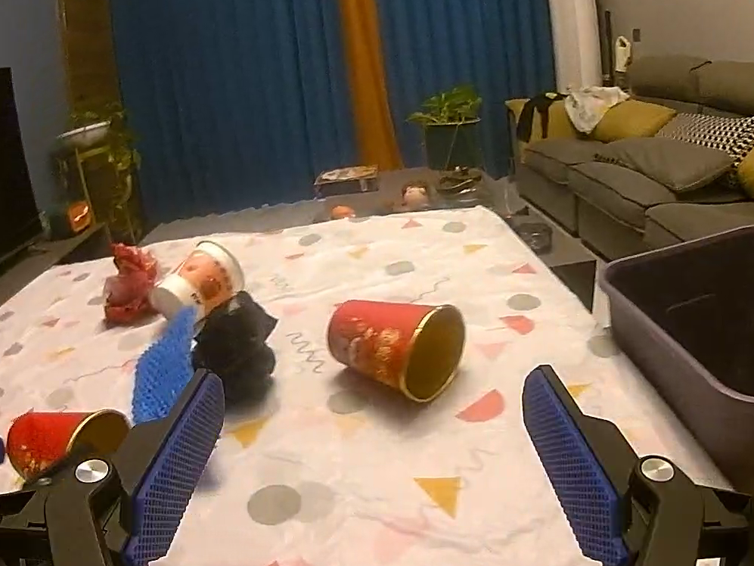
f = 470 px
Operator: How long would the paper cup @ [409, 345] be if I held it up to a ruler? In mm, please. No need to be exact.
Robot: 96 millimeters
